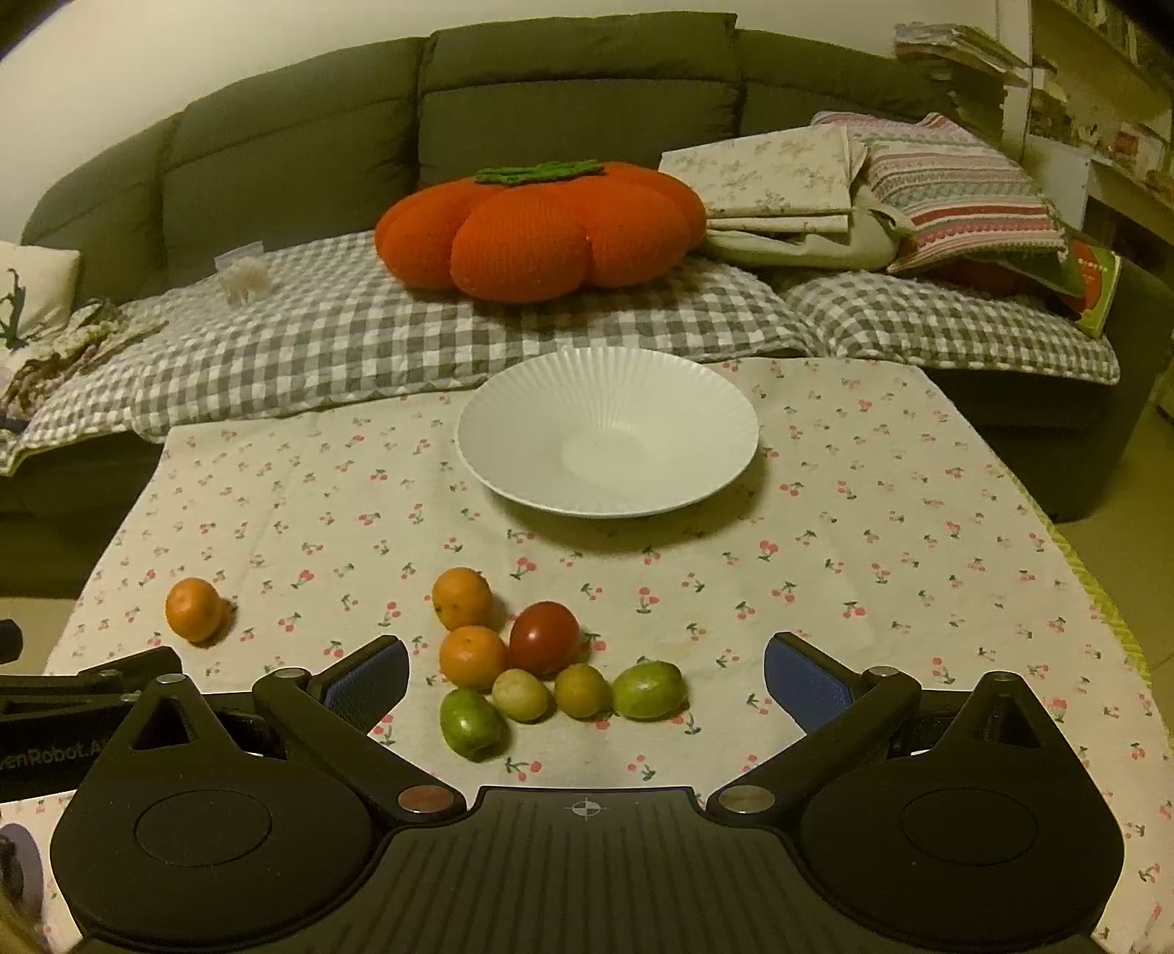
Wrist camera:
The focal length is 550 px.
From the camera's view, relative to the plate at pixel 577,432, the cherry-print cloth at pixel 874,531 is on the right.
toward the striped pillow at pixel 968,200, the camera-relative depth direction for the green fruit at pixel 650,690: farther
Pushing the cherry-print cloth at pixel 874,531 to the striped pillow at pixel 968,200 moves it, in depth from the camera, farther
In this photo, the way the plate at pixel 577,432 must go, left or right, to reach the striped pillow at pixel 968,200 is right.
With the green fruit at pixel 650,690 as the reference, the striped pillow at pixel 968,200 lies to the right in the picture.
the plate at pixel 577,432 is the destination; in depth from the camera, the green fruit at pixel 650,690 goes farther
Horizontal move in the image needed to bring the orange pumpkin cushion at pixel 617,227 to the cherry-print cloth at pixel 874,531: right.
Toward the plate at pixel 577,432, the striped pillow at pixel 968,200 must move in the image in this vertical direction: down.
